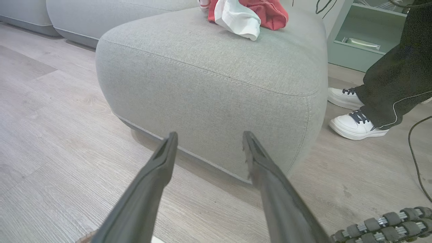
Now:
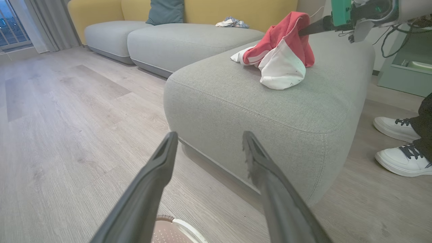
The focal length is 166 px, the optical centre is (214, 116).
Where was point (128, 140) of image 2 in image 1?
[55, 131]
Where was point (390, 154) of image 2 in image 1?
[342, 121]
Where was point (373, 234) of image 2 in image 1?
[338, 196]
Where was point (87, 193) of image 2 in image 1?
[0, 209]
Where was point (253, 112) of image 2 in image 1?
[221, 75]
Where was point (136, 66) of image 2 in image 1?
[63, 39]
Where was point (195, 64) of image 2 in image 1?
[139, 20]
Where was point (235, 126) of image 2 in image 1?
[198, 95]
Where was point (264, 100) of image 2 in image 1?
[234, 60]
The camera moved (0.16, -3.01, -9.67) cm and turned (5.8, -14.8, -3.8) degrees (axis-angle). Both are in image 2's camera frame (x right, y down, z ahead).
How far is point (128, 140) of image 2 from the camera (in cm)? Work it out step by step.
Match in image 1: (55, 131)
Lens distortion: too large to triangulate
Depth ≈ 79.6 cm
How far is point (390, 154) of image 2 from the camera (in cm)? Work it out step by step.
Match in image 1: (342, 121)
Lens distortion: too large to triangulate
Depth ≈ 59.7 cm
